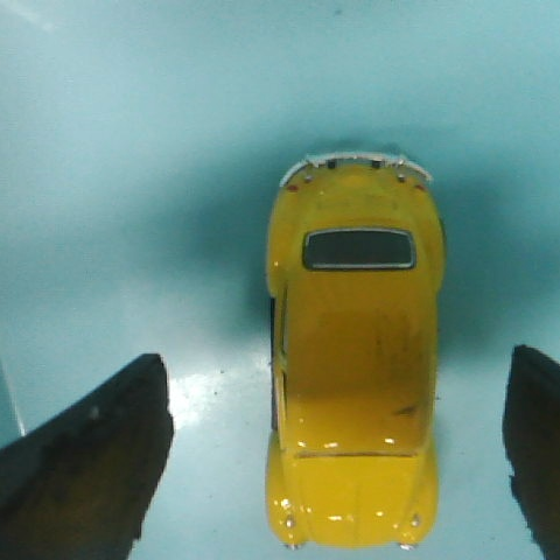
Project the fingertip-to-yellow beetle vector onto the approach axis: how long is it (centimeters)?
Around 0.9 cm
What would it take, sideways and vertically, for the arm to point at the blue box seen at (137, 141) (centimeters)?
Left: 5.2 cm, up: 4.6 cm
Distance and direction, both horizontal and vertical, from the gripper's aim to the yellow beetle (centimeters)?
Right: 0.4 cm, up: 0.8 cm
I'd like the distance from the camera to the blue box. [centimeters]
Around 15.4 cm
